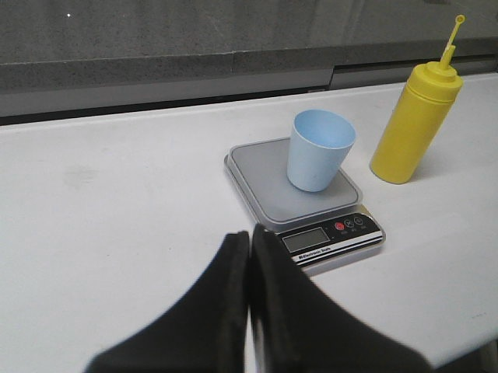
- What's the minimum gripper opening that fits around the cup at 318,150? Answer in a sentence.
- Side to side, the width of the cup at 318,150 is about 6.6cm.
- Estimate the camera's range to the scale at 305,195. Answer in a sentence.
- From the viewpoint of this photo, the scale at 305,195 is 47.7cm away.
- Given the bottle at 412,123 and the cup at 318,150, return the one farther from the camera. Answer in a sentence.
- Of the pair the bottle at 412,123 and the cup at 318,150, the one farther out is the bottle.
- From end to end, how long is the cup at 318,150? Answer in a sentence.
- Physically, the cup at 318,150 is about 10.2cm in length.
